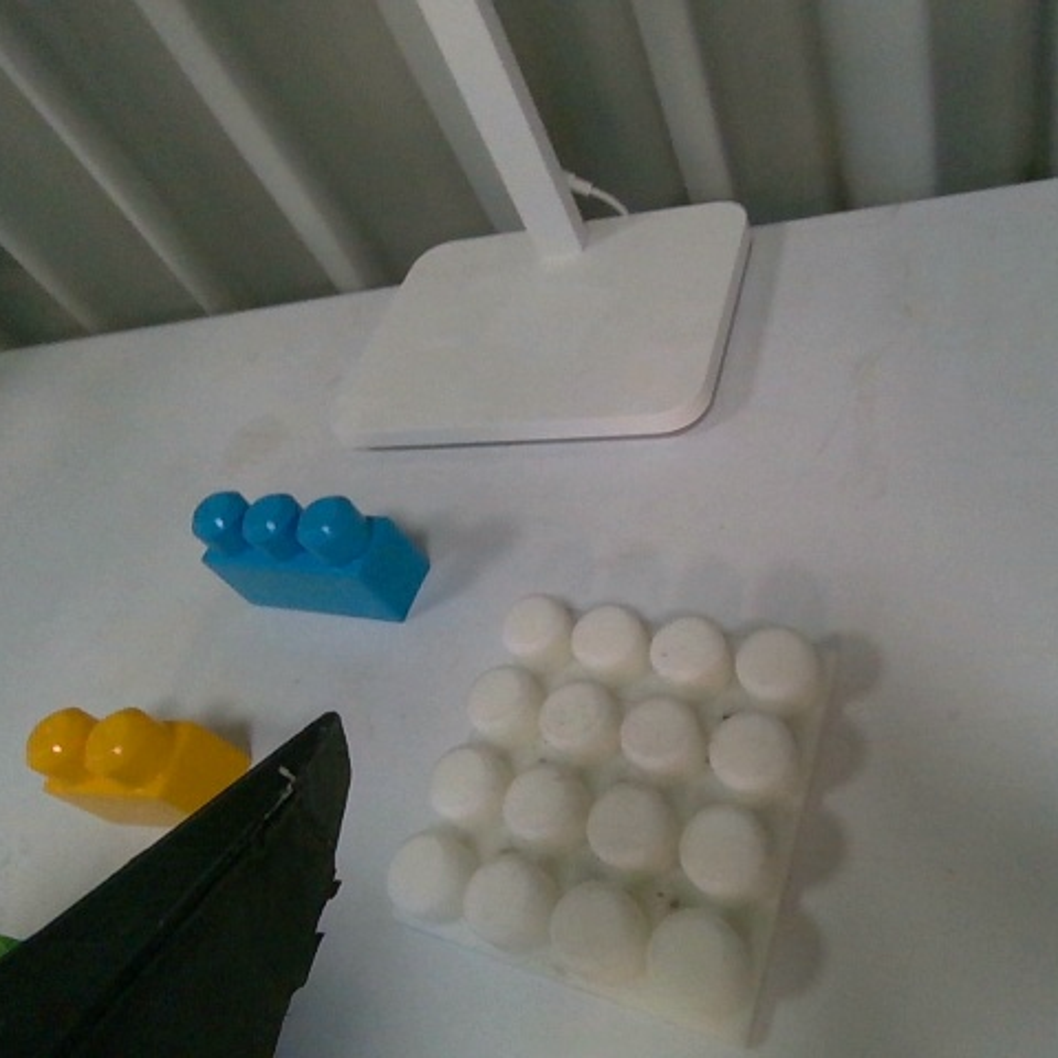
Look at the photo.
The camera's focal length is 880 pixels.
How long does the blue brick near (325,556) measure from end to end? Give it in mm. 98
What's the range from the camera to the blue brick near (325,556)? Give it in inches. 13.9
